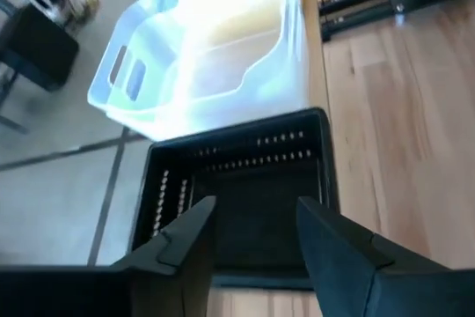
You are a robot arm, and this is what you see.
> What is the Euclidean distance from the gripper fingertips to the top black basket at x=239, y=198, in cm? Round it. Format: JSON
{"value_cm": 15}
